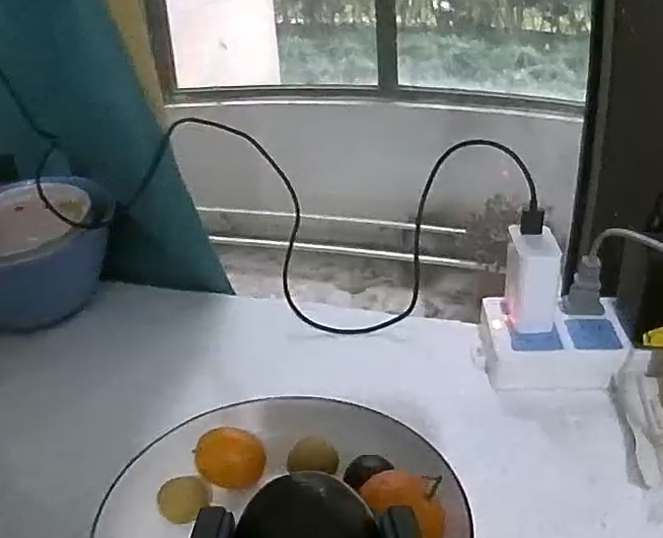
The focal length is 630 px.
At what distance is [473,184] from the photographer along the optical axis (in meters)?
1.812

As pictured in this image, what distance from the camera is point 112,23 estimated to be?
365 millimetres

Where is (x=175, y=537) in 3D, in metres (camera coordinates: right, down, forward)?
(-0.077, 0.132, 0.283)

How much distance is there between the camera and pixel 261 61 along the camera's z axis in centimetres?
199.2

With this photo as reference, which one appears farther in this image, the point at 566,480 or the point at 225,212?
the point at 225,212

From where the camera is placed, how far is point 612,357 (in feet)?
1.189

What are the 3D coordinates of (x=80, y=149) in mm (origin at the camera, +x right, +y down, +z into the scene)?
(-194, -98, 457)

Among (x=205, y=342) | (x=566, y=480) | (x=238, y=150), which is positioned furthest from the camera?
(x=238, y=150)

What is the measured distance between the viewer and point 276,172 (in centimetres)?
191.1

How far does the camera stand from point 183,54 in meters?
2.043

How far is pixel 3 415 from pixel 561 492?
0.351 meters

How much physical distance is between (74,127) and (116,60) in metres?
0.094

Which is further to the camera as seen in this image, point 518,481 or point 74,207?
point 74,207

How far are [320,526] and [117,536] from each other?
0.207 metres

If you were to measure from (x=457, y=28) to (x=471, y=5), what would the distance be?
0.284 ft

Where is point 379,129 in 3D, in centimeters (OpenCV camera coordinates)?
(14.4, -42.0, 183.9)

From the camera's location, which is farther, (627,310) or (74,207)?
(74,207)

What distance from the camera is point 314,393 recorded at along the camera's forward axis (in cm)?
38.4

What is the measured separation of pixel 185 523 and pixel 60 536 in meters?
0.071

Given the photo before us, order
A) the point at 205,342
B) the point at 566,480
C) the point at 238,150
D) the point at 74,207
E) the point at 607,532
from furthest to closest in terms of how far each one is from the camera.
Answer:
the point at 238,150
the point at 74,207
the point at 205,342
the point at 566,480
the point at 607,532

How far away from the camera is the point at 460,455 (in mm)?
331

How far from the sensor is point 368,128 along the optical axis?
1849mm

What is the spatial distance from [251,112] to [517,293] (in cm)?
166.5
